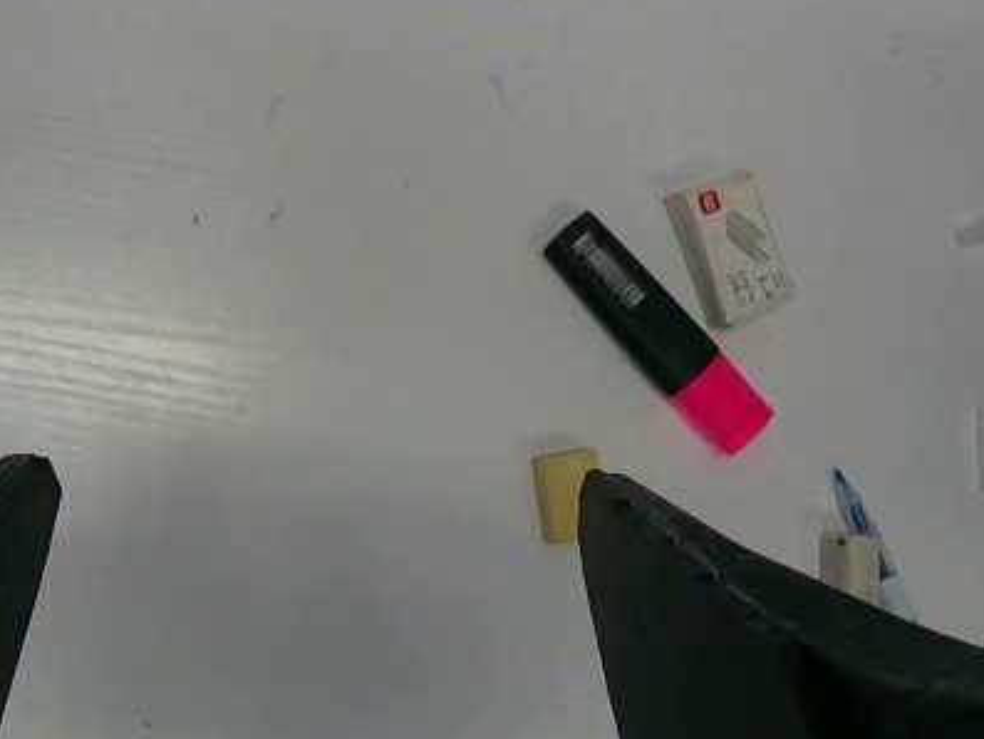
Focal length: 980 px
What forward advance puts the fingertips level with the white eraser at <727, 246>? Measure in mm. 187 millimetres.
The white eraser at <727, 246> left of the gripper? No.
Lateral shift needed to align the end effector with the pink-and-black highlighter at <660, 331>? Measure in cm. 11.9 centimetres right.
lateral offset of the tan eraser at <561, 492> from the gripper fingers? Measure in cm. 8.1 centimetres right.
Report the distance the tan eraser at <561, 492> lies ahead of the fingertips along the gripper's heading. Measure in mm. 109 millimetres.
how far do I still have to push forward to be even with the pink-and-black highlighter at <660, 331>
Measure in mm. 158 millimetres.
